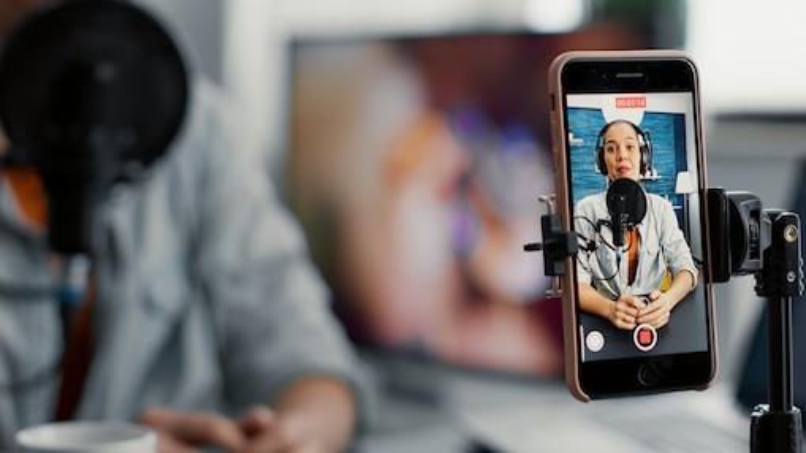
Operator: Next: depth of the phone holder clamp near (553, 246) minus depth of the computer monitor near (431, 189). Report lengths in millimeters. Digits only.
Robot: -976
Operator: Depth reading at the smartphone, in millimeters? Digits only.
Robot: 817
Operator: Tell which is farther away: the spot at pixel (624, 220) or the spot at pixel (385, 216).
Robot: spot at pixel (385, 216)
